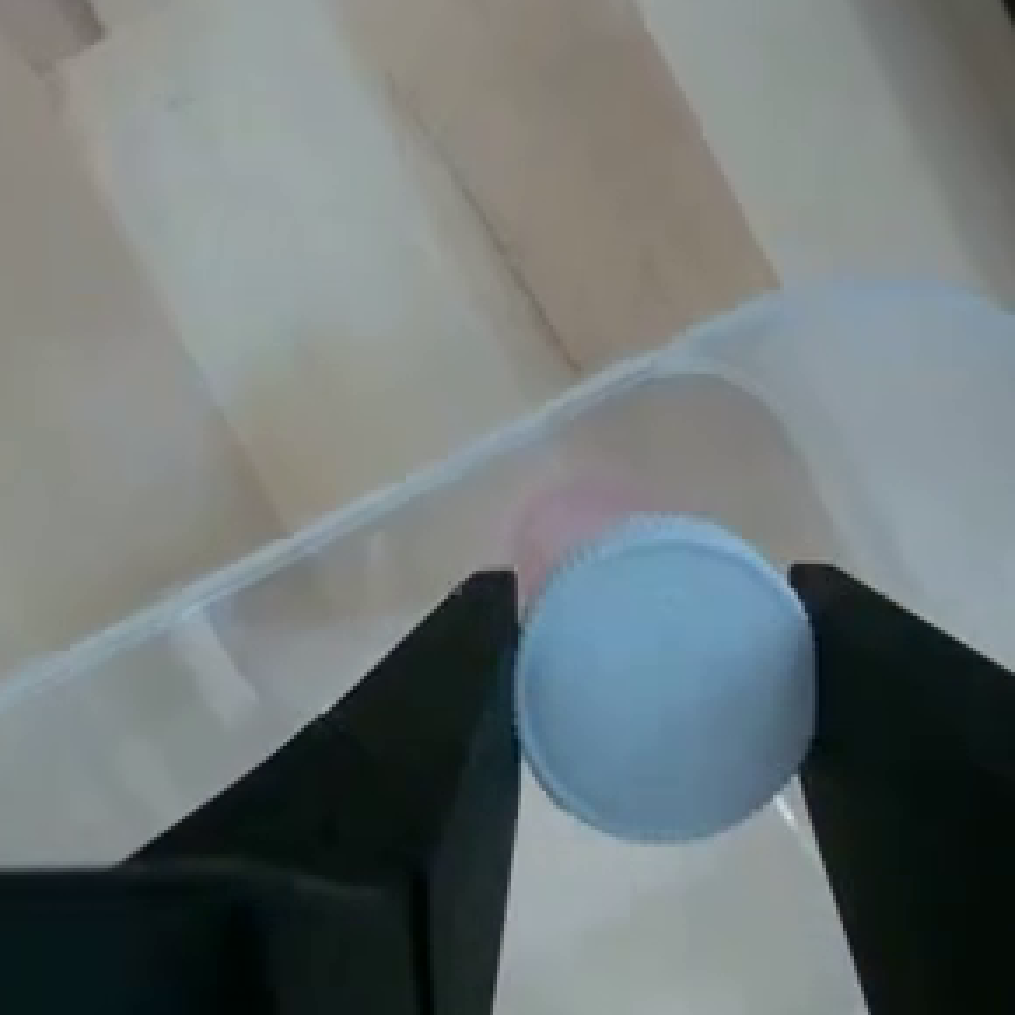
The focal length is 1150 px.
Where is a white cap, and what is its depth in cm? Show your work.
Position in the image: (572, 698)
Edge pixels: (665, 512), (665, 841)
Span in the image = 841 - 512 = 329 px
Actual span: about 2.7 cm
Distance = focal length * actual span / span in the image = 1150 * 2.7 / 329 = 9.4 cm
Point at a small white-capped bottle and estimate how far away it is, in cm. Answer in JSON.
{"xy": [659, 680], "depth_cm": 9.2}
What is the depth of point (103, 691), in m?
0.185
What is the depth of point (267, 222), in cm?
17.9
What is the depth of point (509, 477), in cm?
18.5
